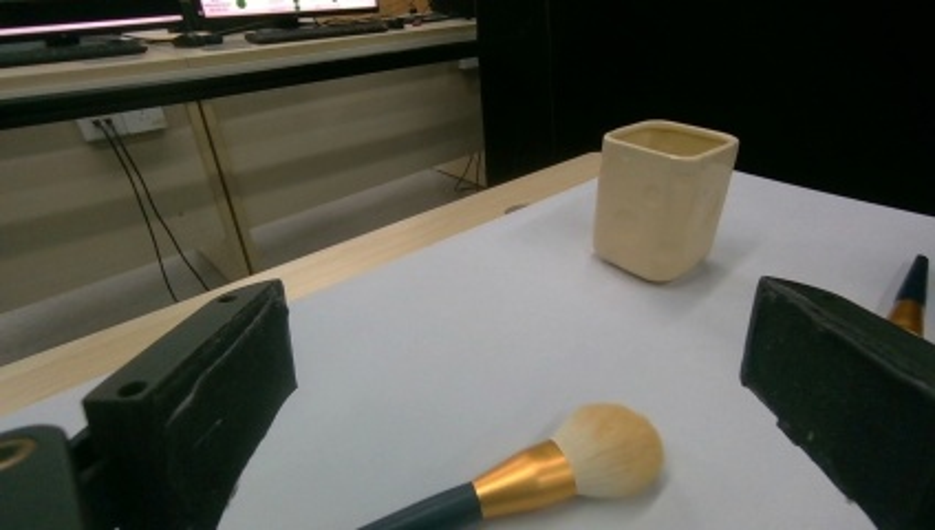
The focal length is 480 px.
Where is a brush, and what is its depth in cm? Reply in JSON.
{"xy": [598, 458], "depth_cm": 22.3}
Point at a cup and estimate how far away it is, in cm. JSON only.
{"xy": [667, 160], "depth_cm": 33.5}
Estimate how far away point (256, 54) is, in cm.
126.2
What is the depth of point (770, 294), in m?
0.08
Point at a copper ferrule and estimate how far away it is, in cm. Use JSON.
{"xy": [530, 482], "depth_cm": 22.3}
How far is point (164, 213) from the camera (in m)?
1.26
